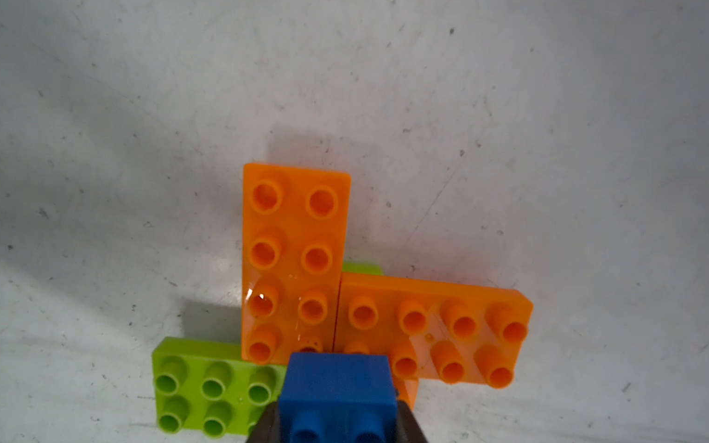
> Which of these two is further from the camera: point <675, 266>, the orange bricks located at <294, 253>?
Point <675, 266>.
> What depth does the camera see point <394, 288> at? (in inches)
Maybe 4.0 in.
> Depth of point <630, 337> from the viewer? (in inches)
It's about 5.1 in away.
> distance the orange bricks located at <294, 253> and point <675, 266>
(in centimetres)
My estimate is 14.4 cm.
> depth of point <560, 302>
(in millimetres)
125 mm.
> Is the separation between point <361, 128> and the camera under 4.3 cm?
nope
